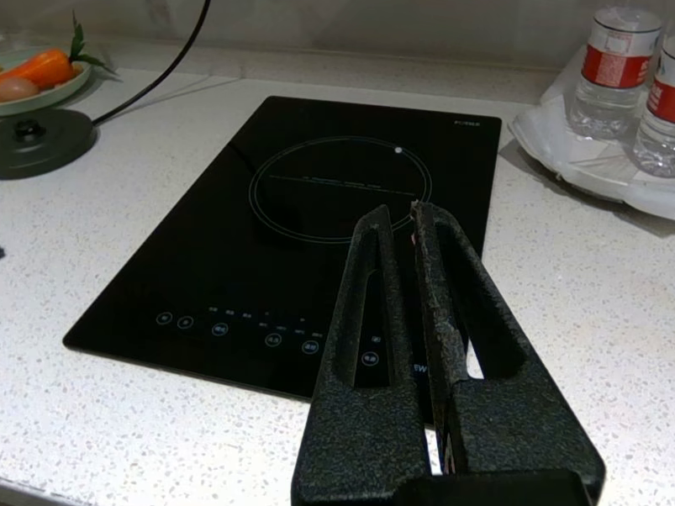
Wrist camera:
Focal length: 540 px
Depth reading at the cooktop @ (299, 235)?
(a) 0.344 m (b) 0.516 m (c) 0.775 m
(b) 0.516 m
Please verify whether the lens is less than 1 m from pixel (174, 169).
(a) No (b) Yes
(b) Yes
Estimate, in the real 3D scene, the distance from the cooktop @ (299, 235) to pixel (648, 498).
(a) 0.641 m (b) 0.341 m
(b) 0.341 m
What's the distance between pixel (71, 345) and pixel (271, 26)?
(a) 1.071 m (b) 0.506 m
(b) 0.506 m
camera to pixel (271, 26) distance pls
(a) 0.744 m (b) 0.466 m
(a) 0.744 m
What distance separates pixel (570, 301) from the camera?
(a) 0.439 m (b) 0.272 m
(a) 0.439 m
